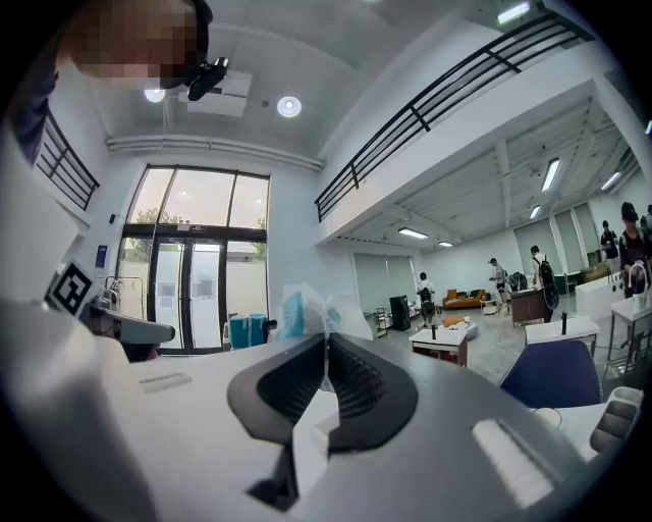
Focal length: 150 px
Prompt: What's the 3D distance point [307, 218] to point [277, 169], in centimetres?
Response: 166.2 centimetres

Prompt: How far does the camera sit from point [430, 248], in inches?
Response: 205.8 inches

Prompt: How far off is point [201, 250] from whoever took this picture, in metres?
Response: 2.843 metres

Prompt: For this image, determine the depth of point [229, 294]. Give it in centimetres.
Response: 295.6 centimetres

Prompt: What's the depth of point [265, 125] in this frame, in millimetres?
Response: 3264 millimetres

